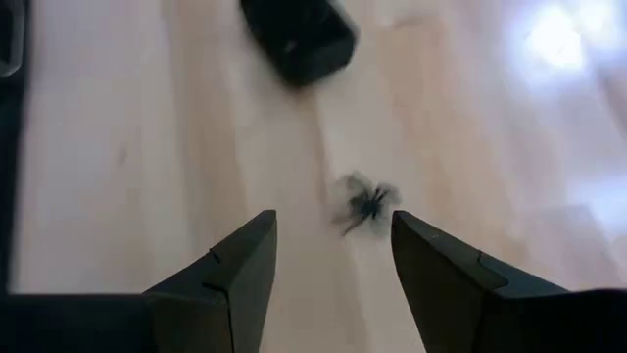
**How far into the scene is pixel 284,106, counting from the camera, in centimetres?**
Roughly 16.5 cm

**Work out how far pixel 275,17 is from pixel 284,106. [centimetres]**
Roughly 4.4 cm

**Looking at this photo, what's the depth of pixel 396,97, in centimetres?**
Roughly 17.5 cm

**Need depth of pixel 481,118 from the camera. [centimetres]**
Roughly 17.7 cm

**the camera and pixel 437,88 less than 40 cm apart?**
Yep

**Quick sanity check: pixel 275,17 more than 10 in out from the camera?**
Nope

